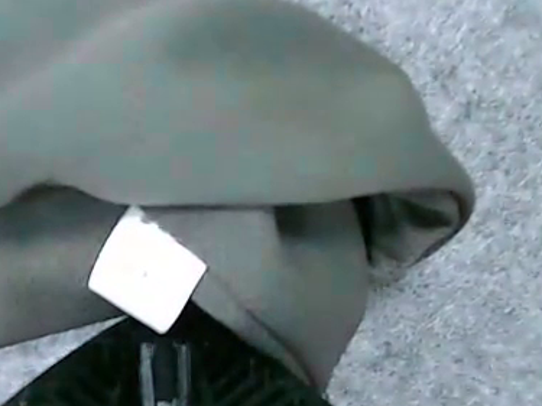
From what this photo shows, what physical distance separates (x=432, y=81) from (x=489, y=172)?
0.077 feet

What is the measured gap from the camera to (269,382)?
0.133 meters

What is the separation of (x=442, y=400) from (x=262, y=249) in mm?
54

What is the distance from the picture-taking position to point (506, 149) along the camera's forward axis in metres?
0.147

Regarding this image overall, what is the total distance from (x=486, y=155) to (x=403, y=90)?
0.024 m

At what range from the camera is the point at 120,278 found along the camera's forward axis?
0.135m

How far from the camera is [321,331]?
14.6 centimetres

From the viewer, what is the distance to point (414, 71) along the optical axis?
0.460ft

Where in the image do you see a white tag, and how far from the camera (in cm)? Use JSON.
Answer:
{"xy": [145, 268], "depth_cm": 13.4}

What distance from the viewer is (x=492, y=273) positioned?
0.149 m

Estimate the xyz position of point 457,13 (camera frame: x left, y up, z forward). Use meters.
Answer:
(-0.038, 0.039, 0.141)

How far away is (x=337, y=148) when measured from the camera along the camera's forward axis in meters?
0.128

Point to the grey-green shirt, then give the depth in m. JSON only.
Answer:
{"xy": [42, 96], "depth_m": 0.118}

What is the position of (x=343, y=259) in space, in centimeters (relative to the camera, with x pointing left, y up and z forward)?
(-1.6, -1.2, 14.8)

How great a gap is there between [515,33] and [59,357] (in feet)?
0.384

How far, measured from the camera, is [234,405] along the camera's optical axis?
0.127 metres
